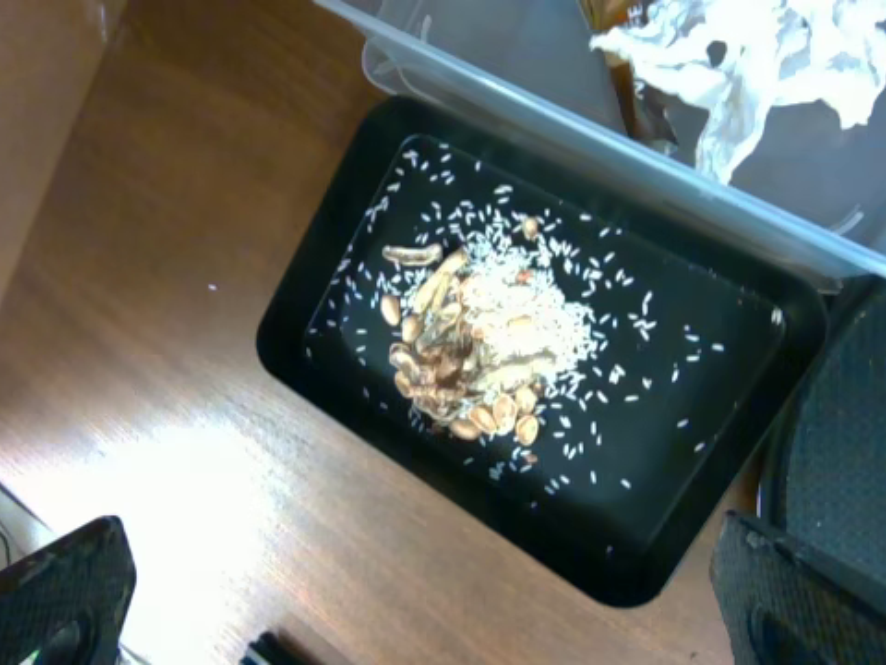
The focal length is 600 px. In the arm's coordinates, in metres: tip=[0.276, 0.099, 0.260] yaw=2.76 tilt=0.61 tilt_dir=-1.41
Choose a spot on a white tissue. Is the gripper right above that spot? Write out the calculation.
White tissue: at (805, 45)
Going straight down, the gripper lands at: (581, 417)
Error right in the picture ≈ 0.107 m
Error up in the picture ≈ 0.181 m
Picture right, in the arm's axes = (cos(yaw), sin(yaw)) = (cos(2.76), sin(2.76)) = (-0.928, 0.372)
Picture up, in the arm's axes = (-sin(yaw), cos(yaw)) = (-0.372, -0.928)
Move = error right * picture right + error up * picture up = 0.107 * (-0.928, 0.372) + 0.181 * (-0.372, -0.928) = (-0.167, -0.128) m
New position = tip + move = (0.276, 0.099) + (-0.167, -0.128) = (0.109, -0.029) m
Length of the move = sqrt((-0.167)^2 + (-0.128)^2) = 0.210 m
Lined up (within 0.02 m)? 0.210 >= 0.02, so no
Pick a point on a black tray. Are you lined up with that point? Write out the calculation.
Black tray: at (608, 529)
Going straight down, the gripper lands at: (581, 417)
Error right in the picture ≈ 0.015 m
Error up in the picture ≈ -0.063 m
Picture right, in the arm's axes = (cos(yaw), sin(yaw)) = (cos(2.76), sin(2.76)) = (-0.928, 0.372)
Picture up, in the arm's axes = (-sin(yaw), cos(yaw)) = (-0.372, -0.928)
Move = error right * picture right + error up * picture up = 0.015 * (-0.928, 0.372) + (-0.063) * (-0.372, -0.928) = (0.010, 0.064) m
New position = tip + move = (0.276, 0.099) + (0.010, 0.064) = (0.286, 0.163) m
Length of the move = sqrt(0.010^2 + 0.064^2) = 0.065 m
Lined up (within 0.02 m)? 0.065 >= 0.02, so no
